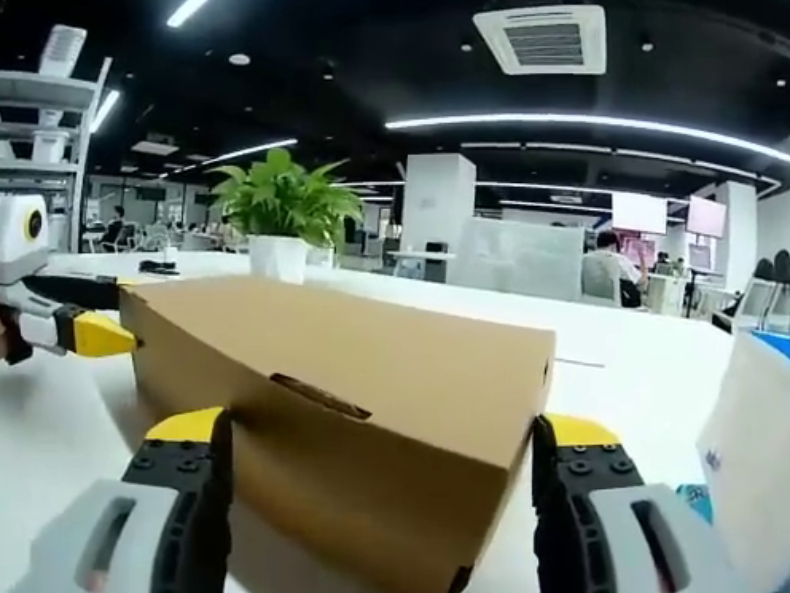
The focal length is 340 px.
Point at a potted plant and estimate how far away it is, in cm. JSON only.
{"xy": [289, 211], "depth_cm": 72.5}
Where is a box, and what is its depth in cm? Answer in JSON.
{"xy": [384, 415], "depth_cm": 8.7}
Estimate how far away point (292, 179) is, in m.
0.737
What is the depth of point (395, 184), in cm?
552.2
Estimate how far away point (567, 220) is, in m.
5.021
